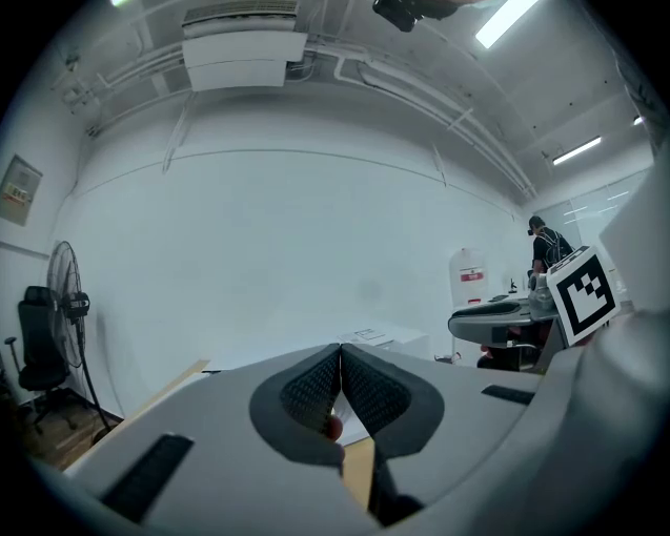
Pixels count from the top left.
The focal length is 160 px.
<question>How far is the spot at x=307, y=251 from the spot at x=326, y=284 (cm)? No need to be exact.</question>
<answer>23</answer>
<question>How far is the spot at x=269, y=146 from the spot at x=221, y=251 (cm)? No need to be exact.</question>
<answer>84</answer>
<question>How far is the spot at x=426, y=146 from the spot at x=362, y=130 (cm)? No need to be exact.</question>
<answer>91</answer>
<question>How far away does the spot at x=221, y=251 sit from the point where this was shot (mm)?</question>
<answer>802</answer>
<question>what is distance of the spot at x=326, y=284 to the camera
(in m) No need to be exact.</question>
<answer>0.95</answer>
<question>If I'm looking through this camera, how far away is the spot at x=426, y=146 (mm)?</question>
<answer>1491</answer>
